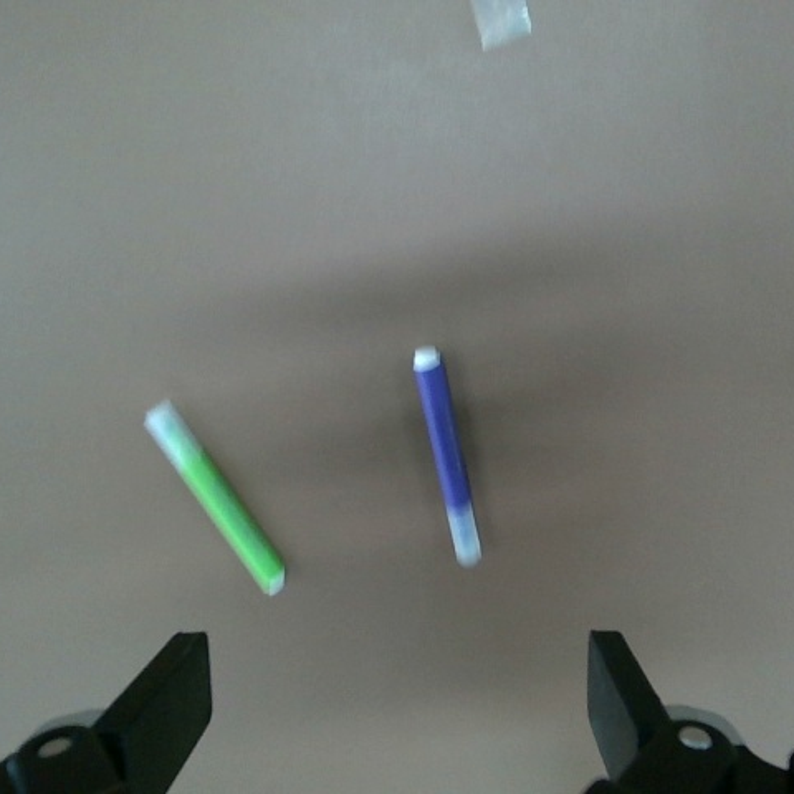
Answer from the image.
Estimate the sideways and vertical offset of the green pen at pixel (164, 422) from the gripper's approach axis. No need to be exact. Move the gripper 0.15 m to the left and 0.03 m up.
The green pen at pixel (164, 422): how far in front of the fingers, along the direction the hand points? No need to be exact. Close to 0.21 m.
